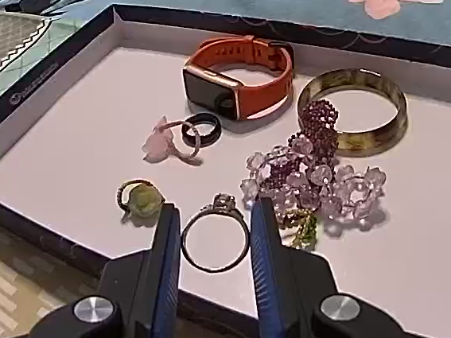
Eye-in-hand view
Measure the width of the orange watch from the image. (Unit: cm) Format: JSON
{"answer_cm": 6.4}
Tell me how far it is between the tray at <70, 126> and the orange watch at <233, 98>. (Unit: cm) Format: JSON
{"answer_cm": 11.0}
